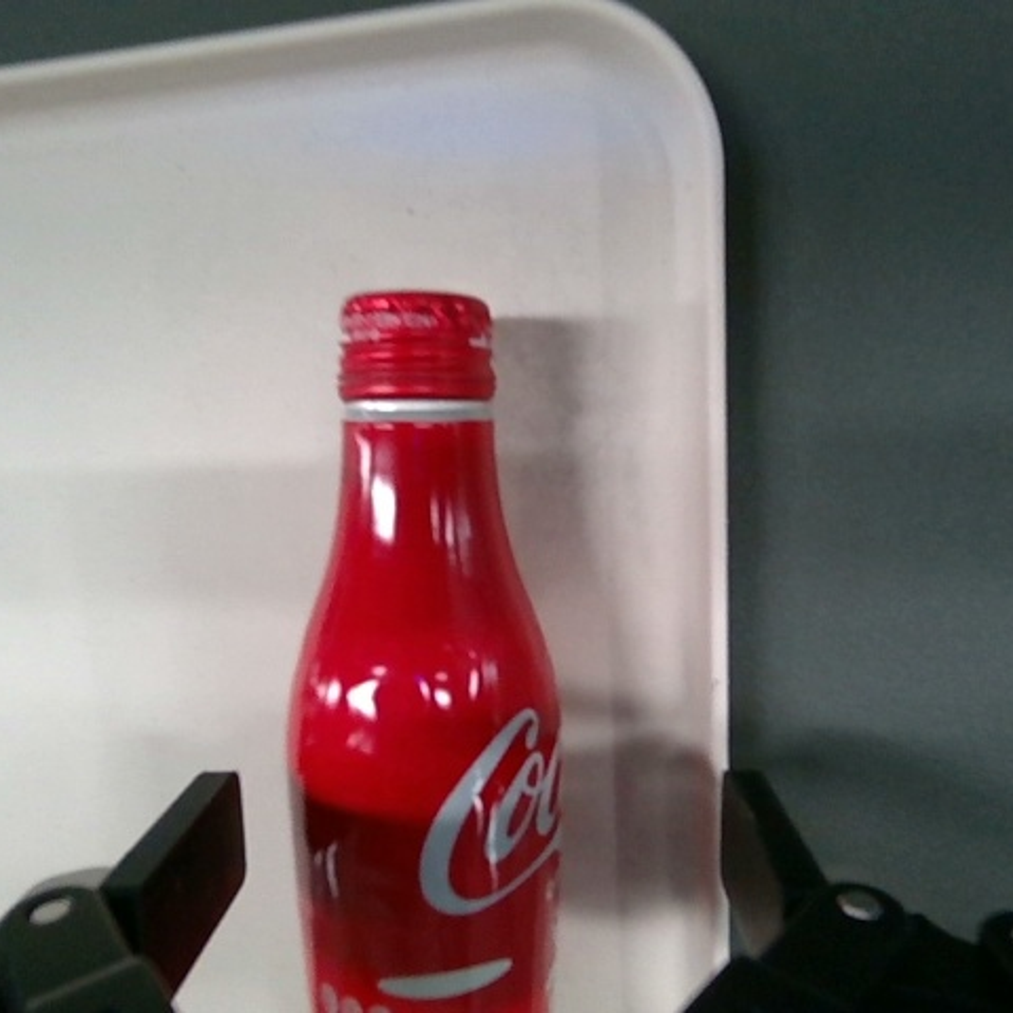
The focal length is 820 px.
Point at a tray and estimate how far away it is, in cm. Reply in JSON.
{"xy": [104, 254], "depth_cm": 19.5}
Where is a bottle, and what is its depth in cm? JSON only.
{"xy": [423, 705], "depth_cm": 13.7}
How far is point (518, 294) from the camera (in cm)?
17.8
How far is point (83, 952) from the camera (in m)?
0.09
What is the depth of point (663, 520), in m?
0.18
